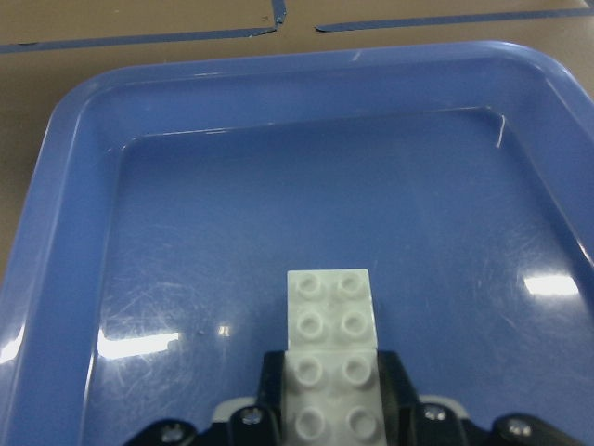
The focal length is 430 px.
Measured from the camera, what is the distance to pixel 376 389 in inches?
5.44

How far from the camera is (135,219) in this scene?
0.209 metres

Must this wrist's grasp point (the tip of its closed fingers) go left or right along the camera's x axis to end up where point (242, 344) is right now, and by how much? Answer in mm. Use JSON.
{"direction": "left", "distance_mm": 35}

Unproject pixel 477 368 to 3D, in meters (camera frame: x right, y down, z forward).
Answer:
(0.069, 0.058, 0.168)

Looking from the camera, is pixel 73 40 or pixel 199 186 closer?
pixel 199 186

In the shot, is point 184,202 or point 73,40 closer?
point 184,202

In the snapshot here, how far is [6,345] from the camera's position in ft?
0.476

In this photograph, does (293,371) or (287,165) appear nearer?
(293,371)

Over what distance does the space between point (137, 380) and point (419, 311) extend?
0.117 metres

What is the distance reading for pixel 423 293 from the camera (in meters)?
0.186

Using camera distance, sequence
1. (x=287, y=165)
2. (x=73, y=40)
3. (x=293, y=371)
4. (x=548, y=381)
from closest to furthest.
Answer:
(x=293, y=371)
(x=548, y=381)
(x=287, y=165)
(x=73, y=40)

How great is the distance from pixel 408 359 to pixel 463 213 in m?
0.080

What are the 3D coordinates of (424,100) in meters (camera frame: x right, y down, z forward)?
(0.071, -0.069, 0.250)

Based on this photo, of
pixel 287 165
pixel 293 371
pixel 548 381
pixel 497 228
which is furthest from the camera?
pixel 287 165

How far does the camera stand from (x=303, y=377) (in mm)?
140

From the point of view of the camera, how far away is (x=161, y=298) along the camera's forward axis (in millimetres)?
185

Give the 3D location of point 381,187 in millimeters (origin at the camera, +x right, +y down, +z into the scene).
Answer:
(41, -17, 221)

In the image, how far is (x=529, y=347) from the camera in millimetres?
172

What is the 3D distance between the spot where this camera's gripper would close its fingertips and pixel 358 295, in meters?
0.034

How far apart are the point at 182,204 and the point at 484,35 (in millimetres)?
243

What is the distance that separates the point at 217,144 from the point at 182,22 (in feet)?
0.438

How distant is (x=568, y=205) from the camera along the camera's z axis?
207mm

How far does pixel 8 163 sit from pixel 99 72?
0.085 meters

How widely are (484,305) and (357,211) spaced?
0.071 m

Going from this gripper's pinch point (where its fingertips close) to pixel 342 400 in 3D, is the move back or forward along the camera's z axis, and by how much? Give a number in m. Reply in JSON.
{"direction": "back", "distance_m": 0.024}

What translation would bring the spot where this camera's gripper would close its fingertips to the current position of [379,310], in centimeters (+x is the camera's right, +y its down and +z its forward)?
(2.2, -2.2, 2.2)

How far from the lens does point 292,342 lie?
151 millimetres
